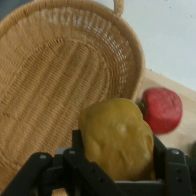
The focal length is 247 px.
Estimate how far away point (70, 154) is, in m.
0.129
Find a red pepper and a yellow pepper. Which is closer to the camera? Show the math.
Red pepper: at (162, 109), depth ≈ 39.6 cm
Yellow pepper: at (117, 136), depth ≈ 15.2 cm
Depths: 15.2 < 39.6
Closer: yellow pepper
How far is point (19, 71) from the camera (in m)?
0.477
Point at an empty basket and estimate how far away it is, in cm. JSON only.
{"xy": [1, 106], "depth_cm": 45.1}
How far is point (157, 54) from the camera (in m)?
0.497
